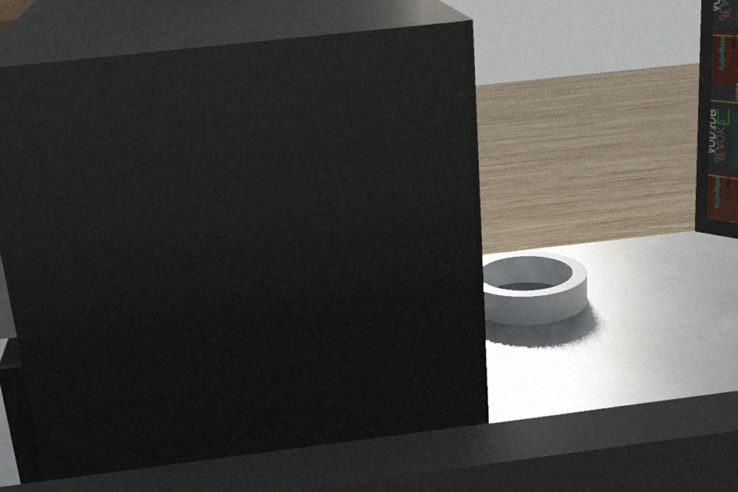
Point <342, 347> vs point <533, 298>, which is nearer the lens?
Point <342, 347>
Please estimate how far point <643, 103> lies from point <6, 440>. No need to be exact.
Approx. 441 centimeters
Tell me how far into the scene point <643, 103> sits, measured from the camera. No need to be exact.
Approx. 486 centimeters
